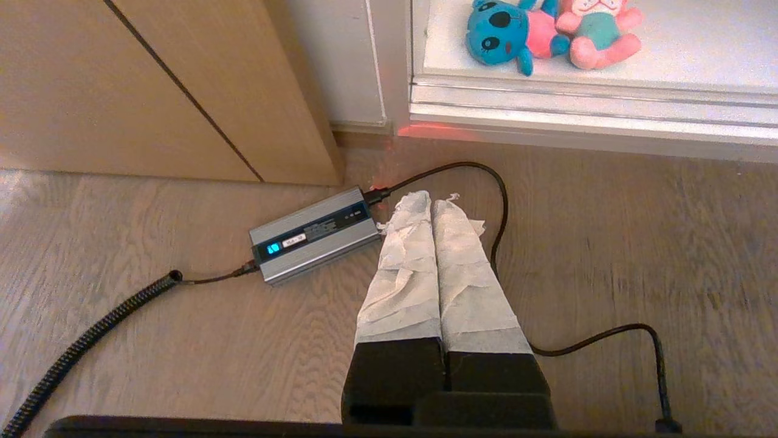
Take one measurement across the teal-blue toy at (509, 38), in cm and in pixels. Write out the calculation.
Actual size ≈ 18.6 cm
Edge pixels: (466, 38), (568, 38)
Size in the image = 568 − 466 = 102 px
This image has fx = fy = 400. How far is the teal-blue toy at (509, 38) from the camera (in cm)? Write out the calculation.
Depth = focal length × actual size / size in the image = 400 × 18.6 / 102 = 72.9 cm
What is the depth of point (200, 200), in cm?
81.2
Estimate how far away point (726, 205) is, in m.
0.75
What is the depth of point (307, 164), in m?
0.71
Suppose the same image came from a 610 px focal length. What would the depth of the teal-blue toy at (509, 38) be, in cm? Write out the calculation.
Depth = focal length × actual size / size in the image = 610 × 18.6 / 102 = 111.2 cm
